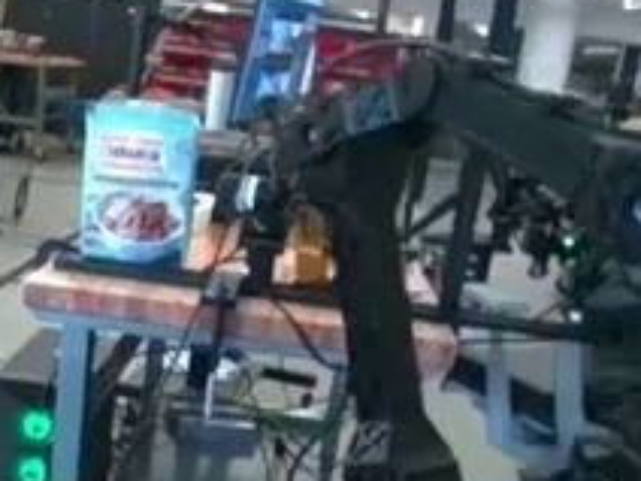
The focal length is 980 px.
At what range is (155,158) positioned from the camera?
6.319 ft

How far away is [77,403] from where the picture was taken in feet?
5.916

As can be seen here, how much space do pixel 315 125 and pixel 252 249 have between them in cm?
120.0

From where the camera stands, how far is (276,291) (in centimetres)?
186.6

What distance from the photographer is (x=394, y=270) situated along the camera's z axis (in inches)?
27.57

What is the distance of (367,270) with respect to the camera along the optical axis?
694mm

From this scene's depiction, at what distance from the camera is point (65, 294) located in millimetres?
1770

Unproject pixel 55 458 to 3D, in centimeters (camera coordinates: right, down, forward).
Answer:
(-51.4, 42.0, 183.0)

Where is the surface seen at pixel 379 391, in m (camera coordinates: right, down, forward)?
(0.040, 0.105, 0.681)

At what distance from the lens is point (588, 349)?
2.374 meters

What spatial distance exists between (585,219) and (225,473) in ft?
7.622

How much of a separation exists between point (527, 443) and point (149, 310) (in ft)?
3.682

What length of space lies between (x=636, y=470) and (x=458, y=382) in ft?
6.880

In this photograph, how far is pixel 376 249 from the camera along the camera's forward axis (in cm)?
69.6

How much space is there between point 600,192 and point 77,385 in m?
1.418

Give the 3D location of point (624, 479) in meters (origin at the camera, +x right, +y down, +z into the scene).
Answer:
(0.162, 0.129, 0.532)

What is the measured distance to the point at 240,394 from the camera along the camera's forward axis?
9.562 feet
